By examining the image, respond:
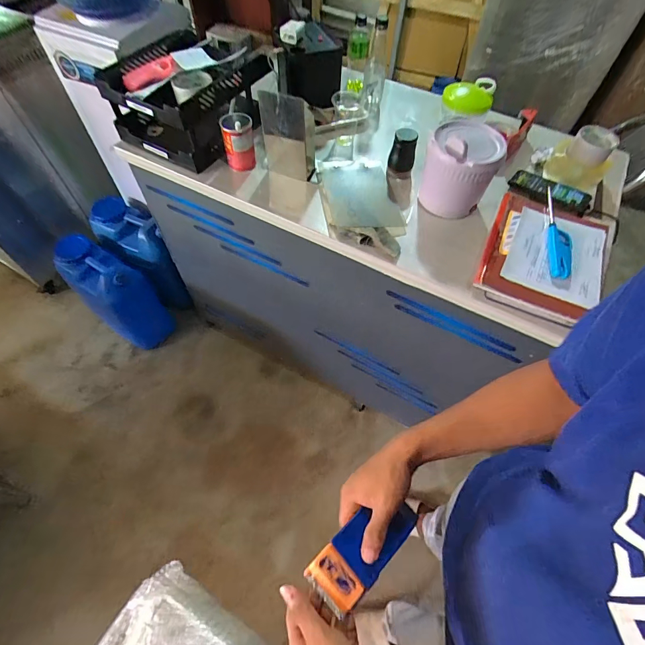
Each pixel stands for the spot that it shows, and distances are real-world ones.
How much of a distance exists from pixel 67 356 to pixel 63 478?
1.621ft

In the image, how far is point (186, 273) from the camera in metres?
1.292

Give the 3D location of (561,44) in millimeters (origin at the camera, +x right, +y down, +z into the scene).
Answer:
(971, -1127, 1515)

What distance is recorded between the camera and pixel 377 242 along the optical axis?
2.440 feet

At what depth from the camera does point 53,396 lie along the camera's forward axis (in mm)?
1456

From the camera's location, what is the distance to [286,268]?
37.10 inches

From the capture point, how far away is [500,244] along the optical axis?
0.731 meters

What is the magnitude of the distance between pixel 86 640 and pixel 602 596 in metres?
1.466

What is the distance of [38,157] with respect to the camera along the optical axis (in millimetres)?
1399

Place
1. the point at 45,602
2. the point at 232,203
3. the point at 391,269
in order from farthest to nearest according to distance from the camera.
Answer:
the point at 45,602
the point at 232,203
the point at 391,269

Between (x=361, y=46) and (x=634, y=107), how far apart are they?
1.439 metres

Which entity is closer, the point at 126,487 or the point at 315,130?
the point at 315,130

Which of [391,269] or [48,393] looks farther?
[48,393]

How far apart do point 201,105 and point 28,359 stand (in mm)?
1323

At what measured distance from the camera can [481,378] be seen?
1112 millimetres

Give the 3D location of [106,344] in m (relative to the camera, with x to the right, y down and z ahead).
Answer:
(-0.874, 0.090, 1.515)

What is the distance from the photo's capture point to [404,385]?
1.158m

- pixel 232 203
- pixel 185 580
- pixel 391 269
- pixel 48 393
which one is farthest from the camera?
pixel 48 393

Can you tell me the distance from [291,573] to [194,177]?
116.8 centimetres

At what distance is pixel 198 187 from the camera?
0.846 metres

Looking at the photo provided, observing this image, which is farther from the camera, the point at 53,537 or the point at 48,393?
the point at 48,393

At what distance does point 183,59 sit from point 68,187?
3.191 feet

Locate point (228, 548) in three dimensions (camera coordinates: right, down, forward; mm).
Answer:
(-302, 724, 1195)
